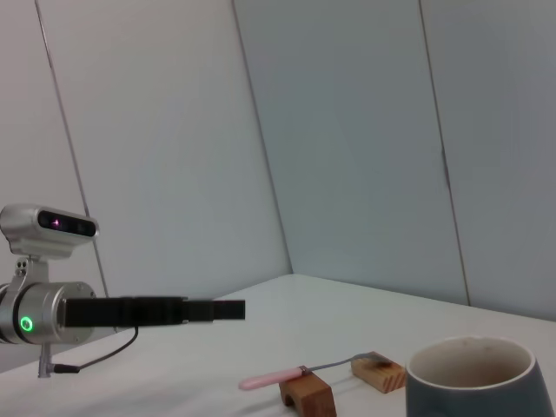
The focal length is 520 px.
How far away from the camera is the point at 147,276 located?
90.1 centimetres

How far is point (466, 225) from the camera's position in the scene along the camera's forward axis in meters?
0.648

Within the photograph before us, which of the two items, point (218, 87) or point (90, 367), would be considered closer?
point (90, 367)

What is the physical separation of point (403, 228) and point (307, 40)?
1.059ft

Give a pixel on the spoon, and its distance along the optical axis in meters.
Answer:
(275, 379), 0.484 meters

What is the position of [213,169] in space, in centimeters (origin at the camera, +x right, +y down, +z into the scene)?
(-12.8, -7.2, 95.4)

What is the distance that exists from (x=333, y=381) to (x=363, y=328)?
0.469 feet

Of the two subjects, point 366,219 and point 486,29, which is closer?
point 486,29

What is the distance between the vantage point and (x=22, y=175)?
0.812 m

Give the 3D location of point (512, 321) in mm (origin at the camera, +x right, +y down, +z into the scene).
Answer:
(258, 127, 600)

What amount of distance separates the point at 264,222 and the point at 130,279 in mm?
265

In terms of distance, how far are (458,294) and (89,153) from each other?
0.601 meters

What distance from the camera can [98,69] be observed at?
861 mm

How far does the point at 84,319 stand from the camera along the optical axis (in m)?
0.466

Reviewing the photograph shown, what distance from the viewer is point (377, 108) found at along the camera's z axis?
72.0cm

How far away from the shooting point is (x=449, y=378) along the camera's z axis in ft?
1.205

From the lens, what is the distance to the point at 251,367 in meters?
0.609

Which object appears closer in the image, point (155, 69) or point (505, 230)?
point (505, 230)
